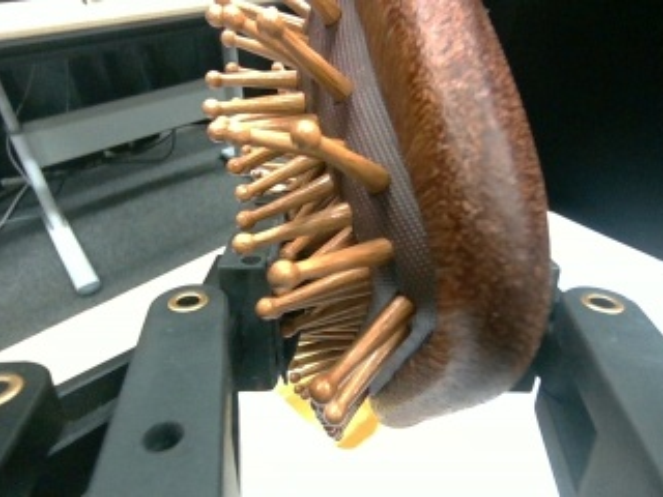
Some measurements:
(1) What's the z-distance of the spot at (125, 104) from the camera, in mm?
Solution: Roughly 1546 mm from the viewpoint.
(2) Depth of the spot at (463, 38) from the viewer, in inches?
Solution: I'd say 2.5 in.
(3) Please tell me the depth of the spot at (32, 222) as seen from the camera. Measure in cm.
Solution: The spot at (32, 222) sits about 162.6 cm away.
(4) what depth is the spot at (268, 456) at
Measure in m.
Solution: Somewhere near 0.312 m.
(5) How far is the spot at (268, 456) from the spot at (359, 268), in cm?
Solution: Just about 27.2 cm.
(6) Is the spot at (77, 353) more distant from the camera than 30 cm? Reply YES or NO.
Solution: YES
